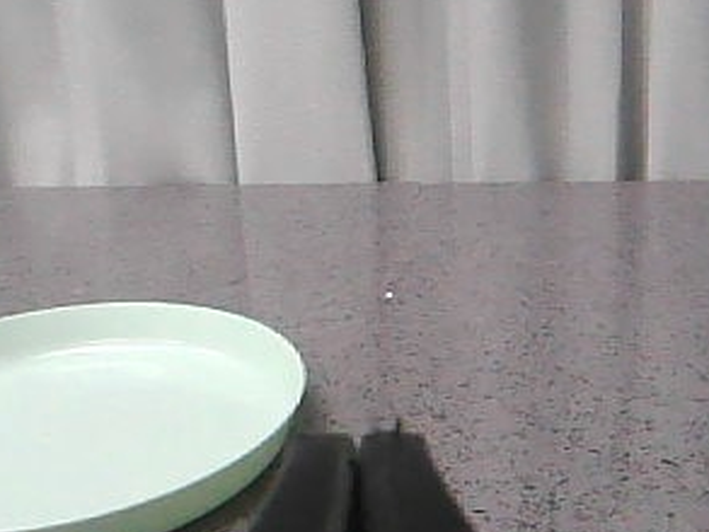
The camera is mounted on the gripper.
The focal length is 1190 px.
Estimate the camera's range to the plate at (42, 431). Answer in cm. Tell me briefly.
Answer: The z-distance from the camera to the plate at (42, 431) is 46.0 cm.
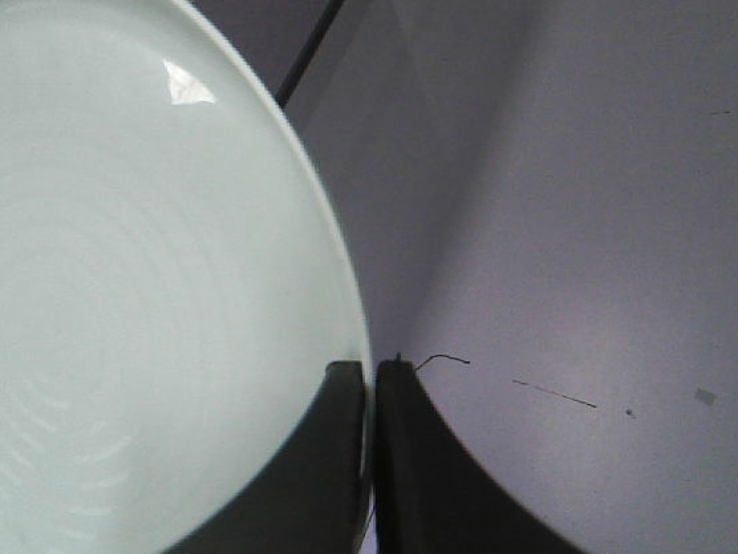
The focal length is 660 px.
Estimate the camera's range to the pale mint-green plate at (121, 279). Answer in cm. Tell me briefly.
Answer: The z-distance from the camera to the pale mint-green plate at (121, 279) is 16.4 cm.
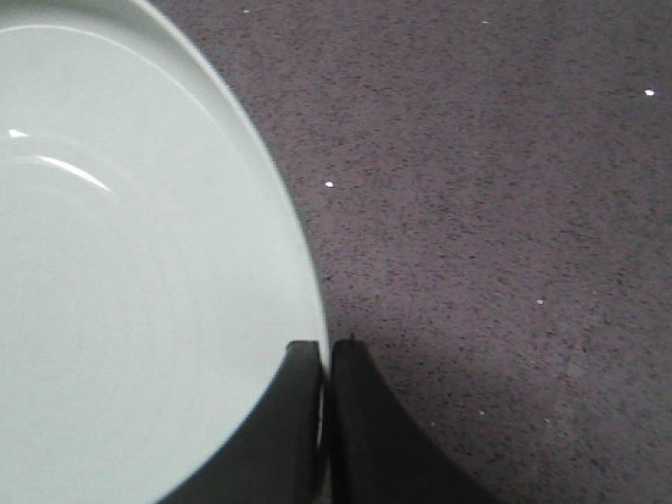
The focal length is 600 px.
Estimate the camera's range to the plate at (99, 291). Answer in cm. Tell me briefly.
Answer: The z-distance from the camera to the plate at (99, 291) is 16.7 cm.
